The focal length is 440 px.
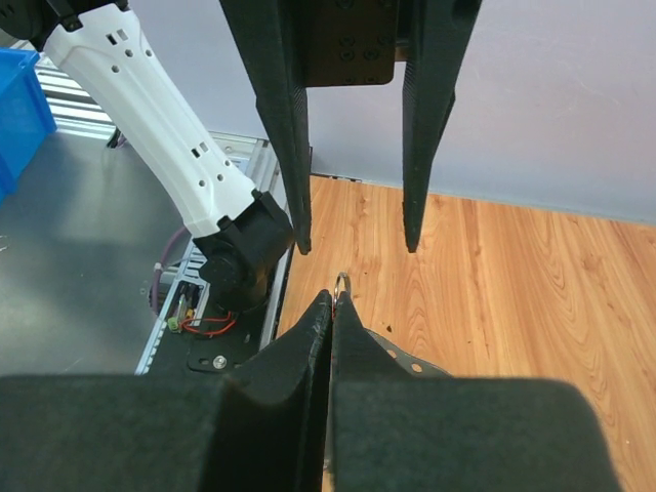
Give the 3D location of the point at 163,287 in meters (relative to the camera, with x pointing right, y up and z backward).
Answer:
(-0.196, -0.050, -0.538)

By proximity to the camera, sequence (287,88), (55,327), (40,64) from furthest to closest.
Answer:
(40,64) → (55,327) → (287,88)

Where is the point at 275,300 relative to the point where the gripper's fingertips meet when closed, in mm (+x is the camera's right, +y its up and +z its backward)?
(-65, -47, -387)

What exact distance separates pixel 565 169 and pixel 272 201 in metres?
0.523

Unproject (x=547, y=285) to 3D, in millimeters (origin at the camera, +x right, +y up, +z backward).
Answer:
(305, -55, -593)

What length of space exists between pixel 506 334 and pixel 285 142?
0.477 meters

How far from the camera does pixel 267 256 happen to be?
437mm

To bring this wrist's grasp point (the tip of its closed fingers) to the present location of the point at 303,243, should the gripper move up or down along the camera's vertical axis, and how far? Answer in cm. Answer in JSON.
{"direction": "up", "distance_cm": 2.0}

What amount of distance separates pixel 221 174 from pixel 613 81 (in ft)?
1.819

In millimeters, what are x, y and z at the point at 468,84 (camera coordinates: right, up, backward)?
(203, 232, -620)

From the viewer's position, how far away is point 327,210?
0.649 m

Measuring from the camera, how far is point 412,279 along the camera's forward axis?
0.580 m

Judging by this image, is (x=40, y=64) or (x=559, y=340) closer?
(x=559, y=340)

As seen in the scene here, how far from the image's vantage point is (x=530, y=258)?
2.044 ft

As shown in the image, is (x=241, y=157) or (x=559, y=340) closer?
(x=559, y=340)

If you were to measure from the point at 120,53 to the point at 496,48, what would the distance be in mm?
467

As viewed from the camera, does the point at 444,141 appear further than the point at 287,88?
Yes

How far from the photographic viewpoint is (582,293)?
1.933 feet

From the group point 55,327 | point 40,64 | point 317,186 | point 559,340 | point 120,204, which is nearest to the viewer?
point 55,327

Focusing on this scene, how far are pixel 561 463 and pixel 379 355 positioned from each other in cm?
6.2

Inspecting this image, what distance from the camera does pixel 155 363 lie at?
1.543ft

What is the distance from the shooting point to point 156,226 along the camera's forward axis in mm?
598

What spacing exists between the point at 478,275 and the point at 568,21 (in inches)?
13.70

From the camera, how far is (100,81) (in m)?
0.351

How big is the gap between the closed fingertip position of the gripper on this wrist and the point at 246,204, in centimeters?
29.3

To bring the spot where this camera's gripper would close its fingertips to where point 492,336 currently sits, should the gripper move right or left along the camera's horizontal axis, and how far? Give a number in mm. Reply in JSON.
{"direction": "right", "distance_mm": 200}

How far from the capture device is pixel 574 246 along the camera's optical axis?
0.648 meters
